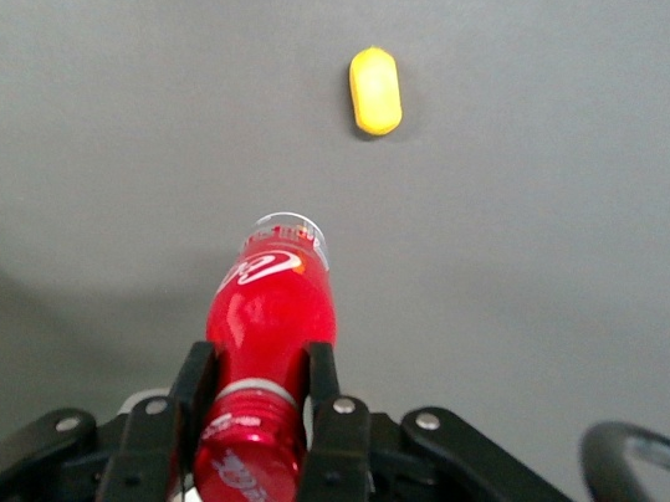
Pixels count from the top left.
(1) Starting at the coke bottle at (269, 310) in the picture, which horizontal direction leads away from the lemon, right or left?
Solution: left
(2) To crop the coke bottle at (269, 310) out of this picture while leaving the lemon in, which edge, left or right, should the crop come from?
Solution: left
(3) If you read the image row by row starting at the bottom edge, which of the lemon or the coke bottle at (269, 310) comes up first?
Solution: the coke bottle
(4) Suppose the lemon and the coke bottle at (269, 310) were shifted, keeping their distances from the camera, so it looked straight through both. Which would be at the back, the coke bottle at (269, 310) or the lemon?
Solution: the lemon
(5) In a depth map coloured red for near and blue for far, would the lemon be bluer than the coke bottle at (269, 310)?
Solution: yes
